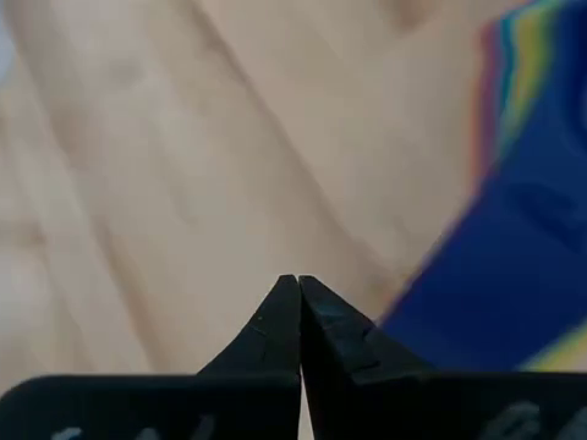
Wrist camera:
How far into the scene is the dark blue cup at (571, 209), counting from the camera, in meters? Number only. 0.156
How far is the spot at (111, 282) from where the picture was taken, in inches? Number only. 9.5
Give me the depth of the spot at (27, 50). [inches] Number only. 11.9
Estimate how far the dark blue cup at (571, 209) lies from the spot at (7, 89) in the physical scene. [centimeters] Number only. 38.6
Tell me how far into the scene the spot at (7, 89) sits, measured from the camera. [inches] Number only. 12.1
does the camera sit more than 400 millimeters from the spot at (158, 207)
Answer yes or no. No.
